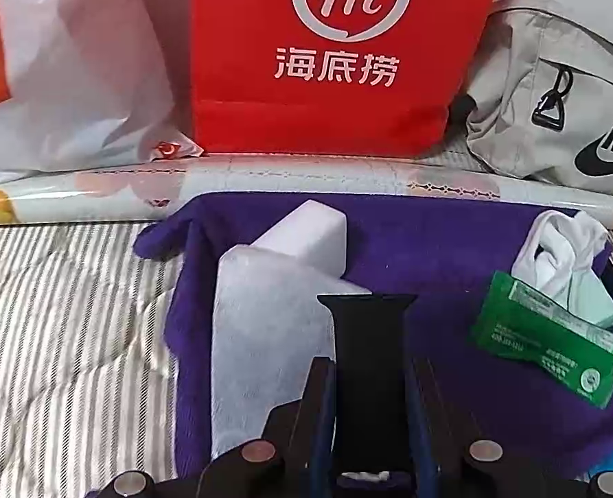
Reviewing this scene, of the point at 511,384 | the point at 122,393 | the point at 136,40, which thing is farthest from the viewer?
the point at 136,40

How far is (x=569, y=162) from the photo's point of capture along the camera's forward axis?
0.344m

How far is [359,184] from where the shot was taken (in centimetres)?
29.9

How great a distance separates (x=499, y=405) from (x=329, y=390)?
184mm

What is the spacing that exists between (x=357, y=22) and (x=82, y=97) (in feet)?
0.658

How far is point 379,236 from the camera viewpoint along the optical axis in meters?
0.299

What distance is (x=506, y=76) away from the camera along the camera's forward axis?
337mm

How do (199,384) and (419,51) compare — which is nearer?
(199,384)

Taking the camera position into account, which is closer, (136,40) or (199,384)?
(199,384)

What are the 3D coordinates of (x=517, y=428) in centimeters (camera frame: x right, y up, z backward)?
(12.9, -11.3, -22.3)

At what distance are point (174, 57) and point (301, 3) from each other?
0.119m

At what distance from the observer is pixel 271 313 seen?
8.20 inches

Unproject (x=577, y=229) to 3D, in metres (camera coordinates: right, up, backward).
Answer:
(0.188, 0.015, -0.251)

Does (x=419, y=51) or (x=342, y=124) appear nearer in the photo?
(x=419, y=51)

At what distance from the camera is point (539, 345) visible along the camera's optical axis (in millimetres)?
249

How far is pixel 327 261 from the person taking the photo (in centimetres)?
24.0

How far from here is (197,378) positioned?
0.649ft

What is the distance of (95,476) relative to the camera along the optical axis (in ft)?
0.611

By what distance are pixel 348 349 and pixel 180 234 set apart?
0.560 ft

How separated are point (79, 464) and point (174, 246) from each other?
0.495 ft

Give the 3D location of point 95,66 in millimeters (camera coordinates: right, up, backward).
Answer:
(-144, 120, -237)

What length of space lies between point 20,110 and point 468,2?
0.328 m

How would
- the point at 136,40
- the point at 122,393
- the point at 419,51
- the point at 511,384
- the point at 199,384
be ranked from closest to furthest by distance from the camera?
the point at 199,384, the point at 122,393, the point at 511,384, the point at 136,40, the point at 419,51
